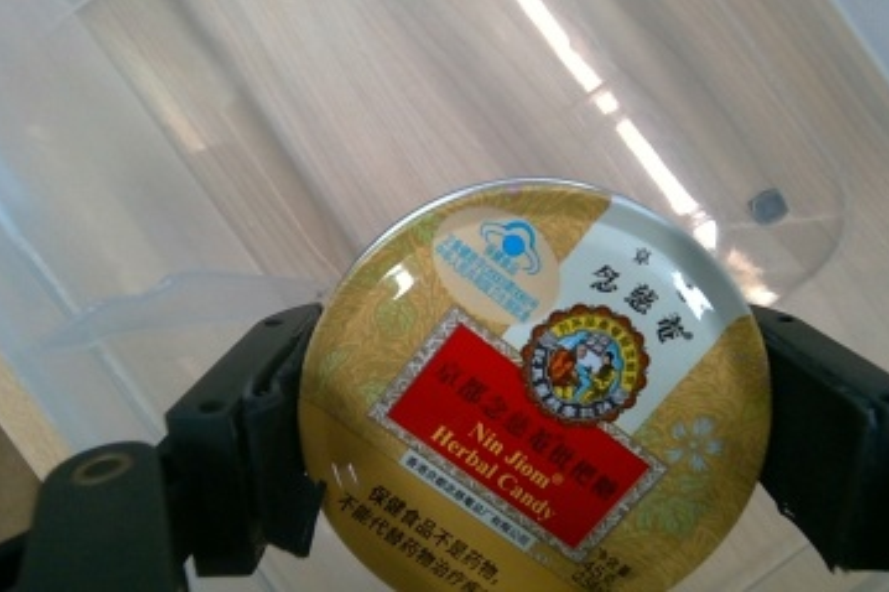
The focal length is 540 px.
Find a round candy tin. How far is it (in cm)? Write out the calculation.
Pixel: (536, 400)
Edges: (303, 385), (766, 385)
Size in the image = 766 - 303 = 463 px
Physical size ≈ 6.4 cm
Distance = focal length * physical size / size in the image = 540 * 6.4 / 463 = 7.5 cm
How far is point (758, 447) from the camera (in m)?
0.076
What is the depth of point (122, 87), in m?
0.177
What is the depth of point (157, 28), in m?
0.177
